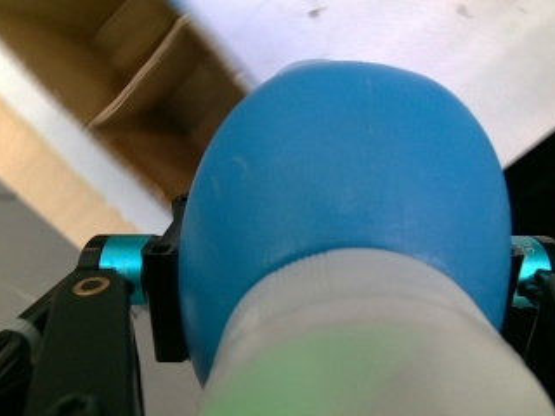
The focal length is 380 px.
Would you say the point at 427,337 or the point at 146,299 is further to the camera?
the point at 146,299

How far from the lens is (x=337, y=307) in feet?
0.200

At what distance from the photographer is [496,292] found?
8.5 centimetres

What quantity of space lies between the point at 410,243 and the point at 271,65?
13.60 inches

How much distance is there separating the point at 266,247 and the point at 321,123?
30 millimetres

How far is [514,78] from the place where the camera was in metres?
0.383

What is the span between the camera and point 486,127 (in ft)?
1.313

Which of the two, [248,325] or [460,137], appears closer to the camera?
[248,325]

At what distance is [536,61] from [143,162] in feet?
1.292

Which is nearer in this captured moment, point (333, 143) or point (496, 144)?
point (333, 143)

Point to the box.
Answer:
[148,89]

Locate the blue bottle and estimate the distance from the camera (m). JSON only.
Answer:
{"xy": [347, 198], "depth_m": 0.079}

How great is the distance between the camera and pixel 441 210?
0.081 meters

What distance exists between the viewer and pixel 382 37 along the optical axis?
14.73 inches

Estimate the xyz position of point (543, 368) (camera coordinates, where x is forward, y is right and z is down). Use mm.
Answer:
(80, 58, 35)

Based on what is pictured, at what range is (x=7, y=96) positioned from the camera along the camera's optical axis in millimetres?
403

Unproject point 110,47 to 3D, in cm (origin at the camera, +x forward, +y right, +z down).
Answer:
(38.0, -16.9, -16.2)

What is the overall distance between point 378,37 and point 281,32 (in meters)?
0.097

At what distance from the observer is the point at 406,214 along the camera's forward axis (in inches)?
3.12
